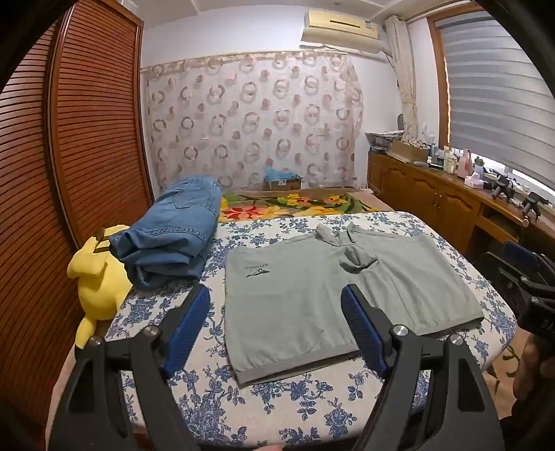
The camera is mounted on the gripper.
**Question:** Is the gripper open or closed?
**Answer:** The gripper is open.

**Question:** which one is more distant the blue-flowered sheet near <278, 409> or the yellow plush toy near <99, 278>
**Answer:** The yellow plush toy is the more distant one.

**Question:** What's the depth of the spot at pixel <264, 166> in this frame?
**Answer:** Somewhere near 211.2 cm.

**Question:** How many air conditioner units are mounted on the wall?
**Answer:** There is one air conditioner unit on the wall.

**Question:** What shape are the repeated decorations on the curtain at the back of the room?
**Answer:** Round rings

